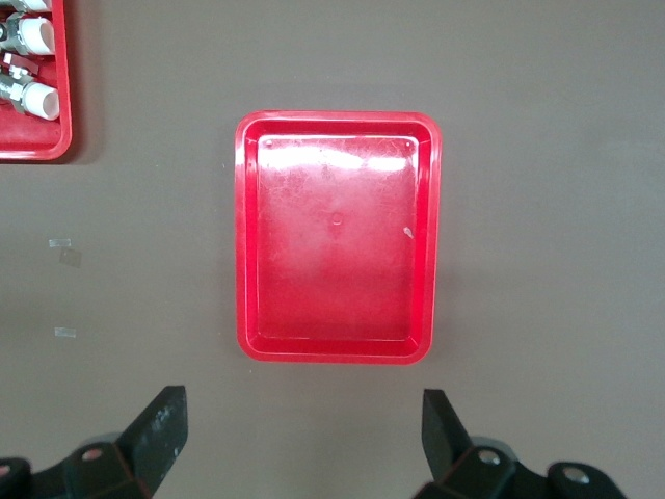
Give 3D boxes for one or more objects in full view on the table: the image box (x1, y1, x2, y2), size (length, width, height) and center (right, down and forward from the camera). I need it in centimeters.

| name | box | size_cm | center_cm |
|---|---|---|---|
| red plastic tray | [236, 111, 442, 364] | [32.8, 26.2, 3.0] | [0.6, -1.3, 54.2] |

